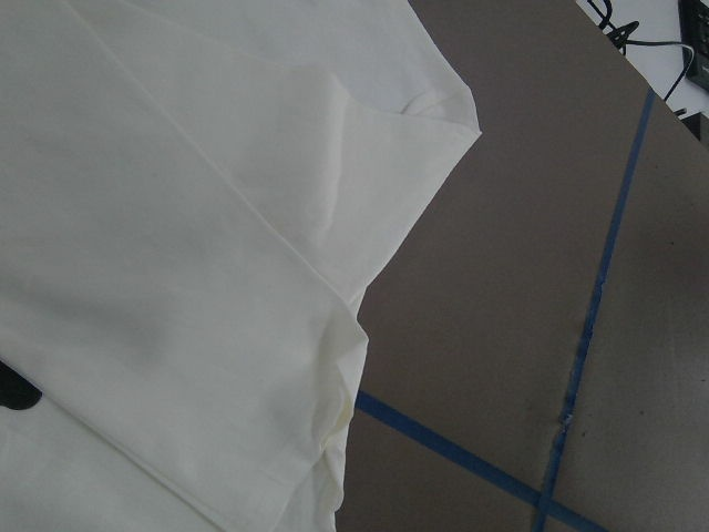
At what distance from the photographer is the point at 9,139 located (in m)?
0.224

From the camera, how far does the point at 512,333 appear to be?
354mm

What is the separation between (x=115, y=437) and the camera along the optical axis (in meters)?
0.223

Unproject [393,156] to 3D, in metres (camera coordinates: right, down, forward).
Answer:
(0.025, -0.072, 0.329)

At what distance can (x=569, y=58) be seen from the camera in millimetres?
440

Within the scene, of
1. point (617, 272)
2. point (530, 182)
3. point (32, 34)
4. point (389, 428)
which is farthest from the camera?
point (617, 272)

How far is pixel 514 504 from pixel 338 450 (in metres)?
0.138

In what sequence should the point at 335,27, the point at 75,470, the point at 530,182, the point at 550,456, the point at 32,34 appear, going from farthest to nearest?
the point at 530,182
the point at 550,456
the point at 335,27
the point at 32,34
the point at 75,470

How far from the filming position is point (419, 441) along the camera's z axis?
0.303 meters

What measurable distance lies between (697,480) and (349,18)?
1.497 feet

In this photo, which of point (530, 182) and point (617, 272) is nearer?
point (530, 182)

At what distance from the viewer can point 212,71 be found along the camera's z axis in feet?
0.911

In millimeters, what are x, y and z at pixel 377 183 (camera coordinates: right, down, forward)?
(14, -53, 319)

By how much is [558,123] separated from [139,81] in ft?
1.042

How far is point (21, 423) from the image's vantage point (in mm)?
208

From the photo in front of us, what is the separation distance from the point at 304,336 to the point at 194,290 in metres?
0.062

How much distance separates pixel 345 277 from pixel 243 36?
14.8 cm

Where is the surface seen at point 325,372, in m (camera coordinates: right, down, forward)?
(-0.016, 0.055, 0.274)

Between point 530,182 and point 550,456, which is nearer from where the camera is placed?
point 550,456

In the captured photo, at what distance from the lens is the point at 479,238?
1.160ft

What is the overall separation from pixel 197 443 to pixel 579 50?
0.437 m

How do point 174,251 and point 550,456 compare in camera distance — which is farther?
point 550,456

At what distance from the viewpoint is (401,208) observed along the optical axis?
0.325 metres
